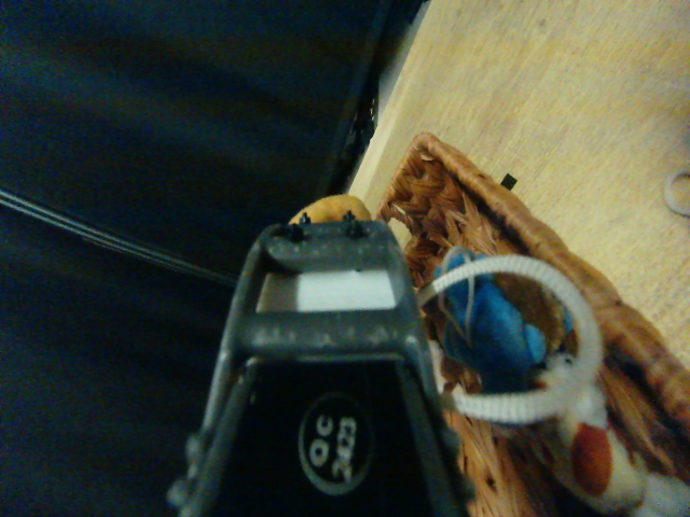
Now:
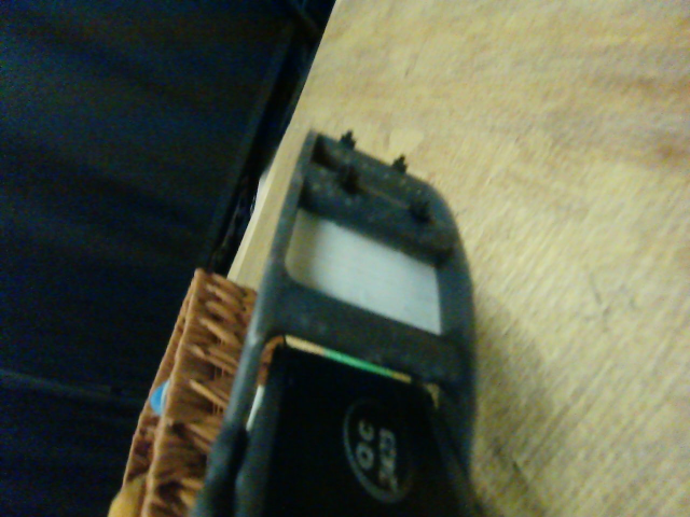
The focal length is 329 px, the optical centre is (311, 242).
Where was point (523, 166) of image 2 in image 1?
out of view
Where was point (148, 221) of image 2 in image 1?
[277, 118]
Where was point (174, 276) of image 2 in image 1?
[304, 182]
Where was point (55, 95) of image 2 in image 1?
out of view
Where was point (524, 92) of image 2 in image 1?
out of view
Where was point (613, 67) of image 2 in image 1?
out of view
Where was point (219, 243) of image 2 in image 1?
[349, 145]
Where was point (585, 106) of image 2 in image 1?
out of view
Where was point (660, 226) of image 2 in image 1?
out of view
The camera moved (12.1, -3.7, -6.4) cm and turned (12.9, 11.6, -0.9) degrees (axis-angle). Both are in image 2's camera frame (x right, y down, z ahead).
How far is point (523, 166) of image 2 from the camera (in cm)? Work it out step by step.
In image 1: out of view, so can't triangulate
Depth by eye ≈ 12.4 cm
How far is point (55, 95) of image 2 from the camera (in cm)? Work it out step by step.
In image 1: out of view, so can't triangulate
Depth by eye ≈ 45.9 cm
